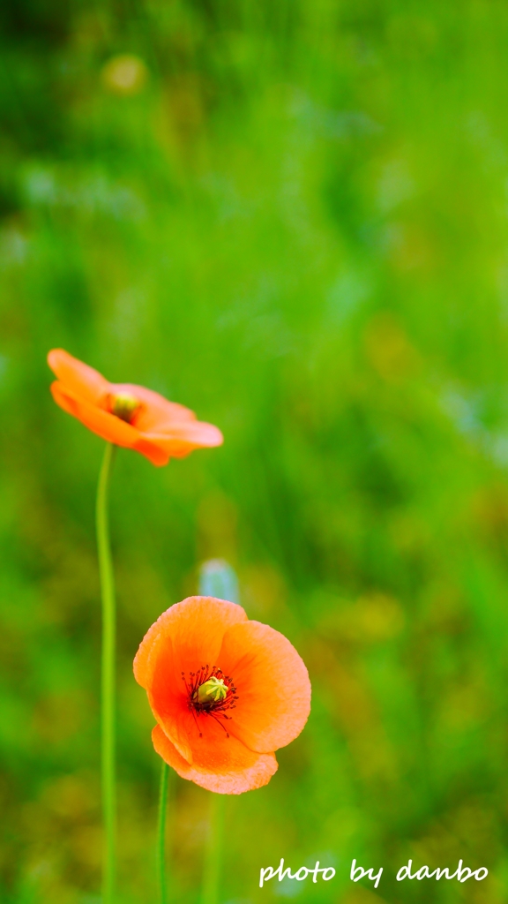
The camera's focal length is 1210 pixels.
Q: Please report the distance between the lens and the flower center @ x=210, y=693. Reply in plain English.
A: 23.9 cm or so.
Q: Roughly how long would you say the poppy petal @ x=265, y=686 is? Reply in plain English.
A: Estimated 2.6 cm.
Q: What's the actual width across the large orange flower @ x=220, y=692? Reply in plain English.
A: Probably around 4.1 cm.
